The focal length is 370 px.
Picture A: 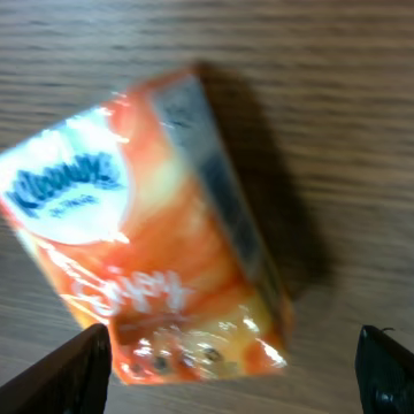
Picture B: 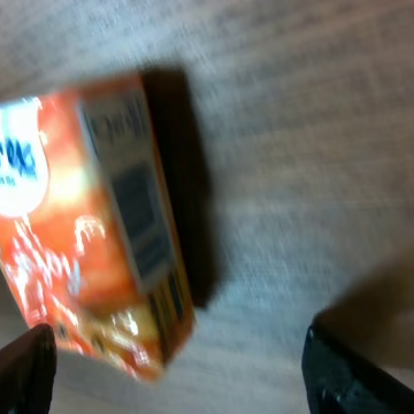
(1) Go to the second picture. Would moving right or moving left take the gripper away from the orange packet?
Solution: right
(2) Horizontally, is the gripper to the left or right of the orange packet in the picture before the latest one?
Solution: right
